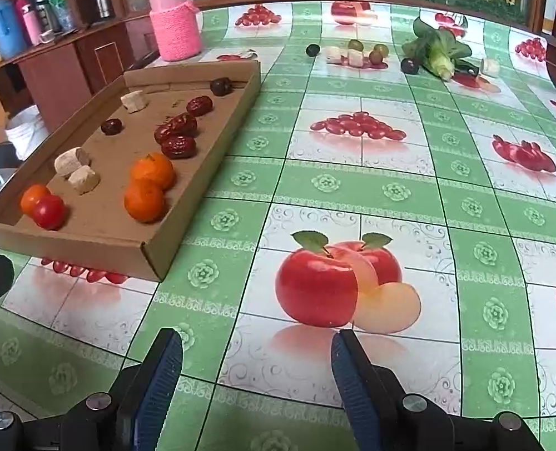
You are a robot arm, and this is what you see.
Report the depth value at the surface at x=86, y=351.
about 18cm
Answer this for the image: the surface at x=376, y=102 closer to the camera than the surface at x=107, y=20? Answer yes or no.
yes
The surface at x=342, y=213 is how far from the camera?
about 25cm
